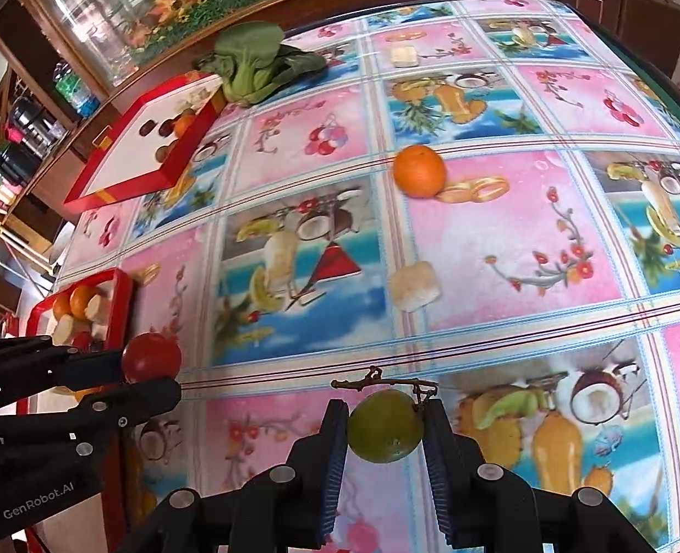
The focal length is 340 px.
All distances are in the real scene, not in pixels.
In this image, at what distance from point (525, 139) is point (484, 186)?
0.07 m

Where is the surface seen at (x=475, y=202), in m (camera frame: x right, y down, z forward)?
(0.088, -0.051, 0.209)

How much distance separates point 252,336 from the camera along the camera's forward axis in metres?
0.21

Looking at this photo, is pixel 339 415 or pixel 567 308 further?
pixel 567 308

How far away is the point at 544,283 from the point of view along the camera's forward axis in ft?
0.56

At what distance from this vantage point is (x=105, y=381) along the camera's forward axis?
145mm

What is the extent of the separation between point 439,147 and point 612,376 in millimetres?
200

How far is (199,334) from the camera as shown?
0.753 feet

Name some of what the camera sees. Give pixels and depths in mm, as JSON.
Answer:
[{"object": "green fruit", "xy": [385, 427], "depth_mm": 102}]

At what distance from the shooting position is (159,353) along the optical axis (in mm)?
148

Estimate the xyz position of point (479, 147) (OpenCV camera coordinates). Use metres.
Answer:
(0.103, -0.102, 0.231)

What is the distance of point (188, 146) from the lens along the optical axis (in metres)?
0.35

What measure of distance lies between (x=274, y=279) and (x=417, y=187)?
112 mm

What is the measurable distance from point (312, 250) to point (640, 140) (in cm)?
30.3

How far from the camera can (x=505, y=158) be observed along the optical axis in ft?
0.72

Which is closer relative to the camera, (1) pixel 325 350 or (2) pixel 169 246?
(1) pixel 325 350

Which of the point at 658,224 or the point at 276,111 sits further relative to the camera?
the point at 276,111

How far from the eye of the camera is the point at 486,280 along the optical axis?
182mm
